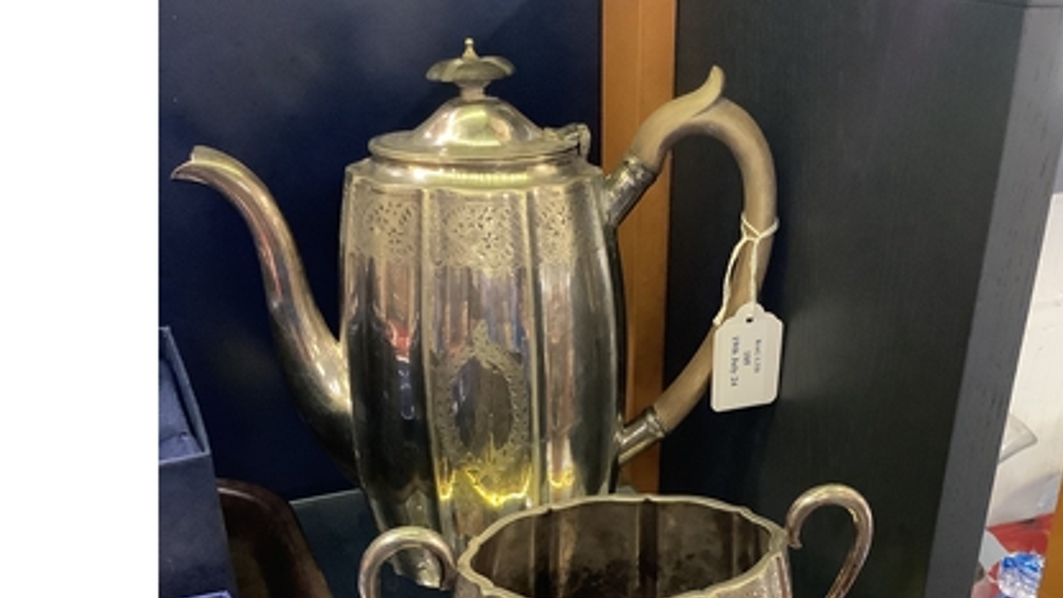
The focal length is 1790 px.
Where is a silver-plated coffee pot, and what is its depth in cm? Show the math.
Position in the image: (486, 302)
Edges: (318, 435), (732, 103)
Size in pixels = sqrt((732 - 318)^2 + (435 - 103)^2) = 531 px
Physical size: about 22.6 cm
Distance from the camera = focal length * physical size / size in pixels = 1790 * 22.6 / 531 = 76.2 cm
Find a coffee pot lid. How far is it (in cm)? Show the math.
Position in the image: (476, 121)
Edges: (374, 139), (583, 126)
Size in pixels = sqrt((583 - 374)^2 + (139 - 126)^2) = 209 px
Physical size: about 8.8 cm
Distance from the camera = focal length * physical size / size in pixels = 1790 * 8.8 / 209 = 75.4 cm
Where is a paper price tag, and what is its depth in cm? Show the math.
Position in the image: (747, 359)
Edges: (732, 410), (757, 305)
Size in pixels = sqrt((757 - 732)^2 + (410 - 305)^2) = 108 px
Physical size: about 4.9 cm
Distance from the camera = focal length * physical size / size in pixels = 1790 * 4.9 / 108 = 81.2 cm
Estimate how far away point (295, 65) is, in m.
0.831
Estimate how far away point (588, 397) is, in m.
0.781
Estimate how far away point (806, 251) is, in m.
0.779
